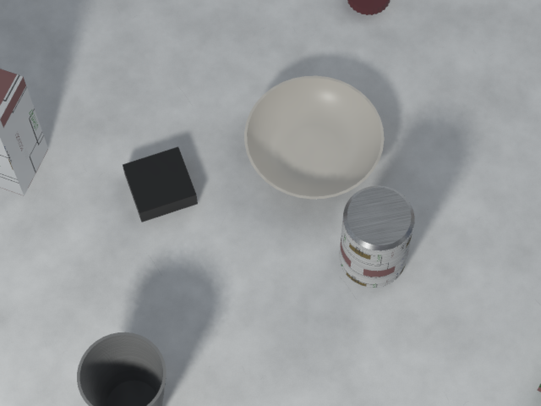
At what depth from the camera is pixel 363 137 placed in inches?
59.12

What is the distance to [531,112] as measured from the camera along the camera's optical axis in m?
1.528

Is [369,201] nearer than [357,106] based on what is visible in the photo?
Yes

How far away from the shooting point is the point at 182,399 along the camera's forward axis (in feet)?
4.539

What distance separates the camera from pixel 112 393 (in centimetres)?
138.3

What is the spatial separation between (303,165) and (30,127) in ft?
1.018

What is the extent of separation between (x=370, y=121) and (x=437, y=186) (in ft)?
0.348

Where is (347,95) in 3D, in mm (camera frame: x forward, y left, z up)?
(1511, -88, 124)

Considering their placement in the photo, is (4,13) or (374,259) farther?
(4,13)

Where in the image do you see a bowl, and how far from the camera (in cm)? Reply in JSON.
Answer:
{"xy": [314, 137], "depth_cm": 151.2}

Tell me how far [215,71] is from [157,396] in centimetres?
44.8

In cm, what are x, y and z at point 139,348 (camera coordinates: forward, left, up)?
(131.8, 13.2, -14.6)

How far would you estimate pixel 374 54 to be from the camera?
1564 millimetres

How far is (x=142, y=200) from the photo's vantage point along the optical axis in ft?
4.774

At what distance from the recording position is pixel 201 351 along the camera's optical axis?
140.6 cm

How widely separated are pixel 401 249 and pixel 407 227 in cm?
2.8

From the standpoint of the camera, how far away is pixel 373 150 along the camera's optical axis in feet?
4.865

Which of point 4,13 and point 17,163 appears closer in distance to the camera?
point 17,163
